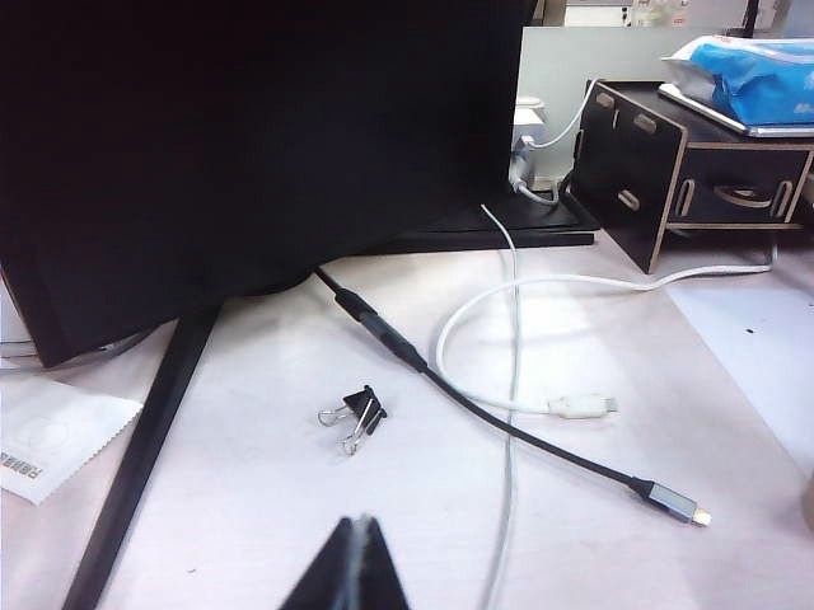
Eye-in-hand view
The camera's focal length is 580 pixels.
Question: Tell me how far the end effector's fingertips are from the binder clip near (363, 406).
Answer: about 21.6 cm

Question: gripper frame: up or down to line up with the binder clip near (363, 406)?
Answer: down

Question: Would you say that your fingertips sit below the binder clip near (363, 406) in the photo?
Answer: yes

